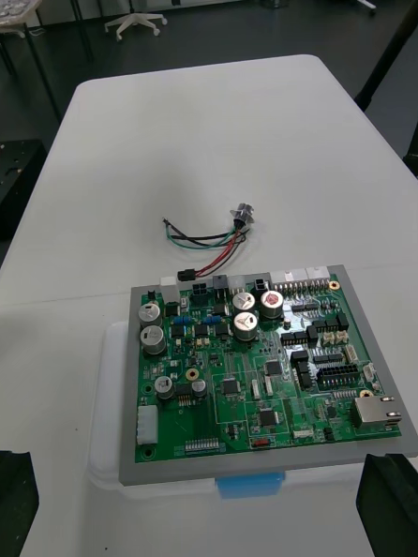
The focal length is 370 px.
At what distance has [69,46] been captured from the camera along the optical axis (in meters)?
4.022

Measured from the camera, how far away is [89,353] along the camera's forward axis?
449mm

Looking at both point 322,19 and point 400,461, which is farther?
point 322,19

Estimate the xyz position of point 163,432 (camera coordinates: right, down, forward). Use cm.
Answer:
(-3.1, 10.4, 24.5)

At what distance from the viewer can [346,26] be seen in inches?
146.25

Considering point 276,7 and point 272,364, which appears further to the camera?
point 276,7

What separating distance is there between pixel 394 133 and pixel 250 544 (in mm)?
2570

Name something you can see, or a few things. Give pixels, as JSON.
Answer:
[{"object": "black plug", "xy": [181, 274]}]

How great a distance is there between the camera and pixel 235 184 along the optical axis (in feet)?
2.228

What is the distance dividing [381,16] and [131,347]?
482.9 cm

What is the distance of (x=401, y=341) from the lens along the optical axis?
43.6 cm

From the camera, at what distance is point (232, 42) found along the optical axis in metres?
3.680

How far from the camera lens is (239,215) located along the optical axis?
57.7cm

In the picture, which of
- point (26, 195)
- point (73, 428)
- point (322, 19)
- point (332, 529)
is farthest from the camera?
point (322, 19)

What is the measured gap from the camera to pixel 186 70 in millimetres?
1110

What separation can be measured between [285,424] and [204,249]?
353 millimetres

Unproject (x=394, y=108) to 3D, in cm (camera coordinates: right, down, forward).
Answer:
(127.1, -117.1, 255.6)

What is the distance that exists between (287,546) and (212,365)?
186 mm
